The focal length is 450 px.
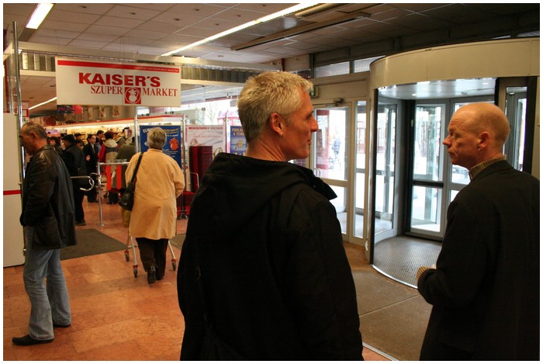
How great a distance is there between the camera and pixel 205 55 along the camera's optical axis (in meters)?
10.8

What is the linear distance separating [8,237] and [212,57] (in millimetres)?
7003

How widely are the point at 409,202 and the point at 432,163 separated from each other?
0.69 metres

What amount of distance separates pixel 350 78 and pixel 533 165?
2.94m

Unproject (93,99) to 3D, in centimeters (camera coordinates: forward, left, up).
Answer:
(677, 270, 125)

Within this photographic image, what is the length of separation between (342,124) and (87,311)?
446cm

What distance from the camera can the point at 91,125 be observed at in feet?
60.0

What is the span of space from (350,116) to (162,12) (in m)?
3.38

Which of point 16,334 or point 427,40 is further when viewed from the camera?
point 427,40

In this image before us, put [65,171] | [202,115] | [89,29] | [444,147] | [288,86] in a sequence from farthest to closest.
[202,115] → [89,29] → [444,147] → [65,171] → [288,86]

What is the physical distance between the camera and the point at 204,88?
1609cm

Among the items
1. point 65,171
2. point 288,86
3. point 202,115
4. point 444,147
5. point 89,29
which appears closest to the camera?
point 288,86

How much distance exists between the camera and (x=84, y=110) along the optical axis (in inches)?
851

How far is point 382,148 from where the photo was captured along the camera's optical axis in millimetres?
6344

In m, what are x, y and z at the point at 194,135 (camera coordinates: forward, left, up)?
(8.62, 1.49, 0.90)

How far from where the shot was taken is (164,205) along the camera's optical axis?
4.65 m

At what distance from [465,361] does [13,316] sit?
3.81m

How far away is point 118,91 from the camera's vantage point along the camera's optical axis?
6.97 m

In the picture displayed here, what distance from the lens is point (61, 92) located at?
21.5ft

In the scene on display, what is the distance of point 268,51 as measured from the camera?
1032 cm

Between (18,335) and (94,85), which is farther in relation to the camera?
(94,85)

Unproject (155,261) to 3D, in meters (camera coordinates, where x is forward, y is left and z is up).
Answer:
(4.89, 1.27, -0.88)

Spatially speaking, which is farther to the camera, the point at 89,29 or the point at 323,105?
the point at 89,29
